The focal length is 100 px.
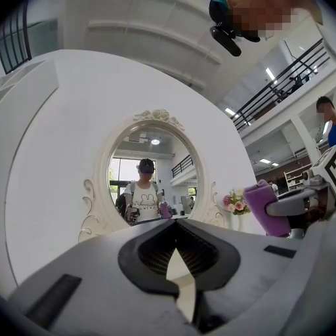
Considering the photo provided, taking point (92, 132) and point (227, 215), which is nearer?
point (92, 132)

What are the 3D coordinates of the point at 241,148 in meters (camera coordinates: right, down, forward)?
(0.822, -0.227, 0.928)

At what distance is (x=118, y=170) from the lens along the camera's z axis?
1.327 ft

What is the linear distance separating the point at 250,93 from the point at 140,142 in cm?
585.7

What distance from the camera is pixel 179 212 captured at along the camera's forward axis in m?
0.441

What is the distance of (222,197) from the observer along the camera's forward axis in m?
0.515

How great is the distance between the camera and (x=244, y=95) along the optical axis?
3.253 metres

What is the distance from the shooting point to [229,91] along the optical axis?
3.056 m

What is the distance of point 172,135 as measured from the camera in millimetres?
613

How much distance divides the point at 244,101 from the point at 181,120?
5.576 m

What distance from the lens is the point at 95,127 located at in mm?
429

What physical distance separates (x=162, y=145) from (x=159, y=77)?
932 millimetres

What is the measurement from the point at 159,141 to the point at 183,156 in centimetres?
16.7

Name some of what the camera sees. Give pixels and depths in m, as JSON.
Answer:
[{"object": "cloth", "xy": [260, 199], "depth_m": 0.144}]

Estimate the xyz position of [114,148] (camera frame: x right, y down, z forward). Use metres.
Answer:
(-0.237, -0.088, 0.409)

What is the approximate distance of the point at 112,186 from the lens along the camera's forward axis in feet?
1.170

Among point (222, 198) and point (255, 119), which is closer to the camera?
point (222, 198)
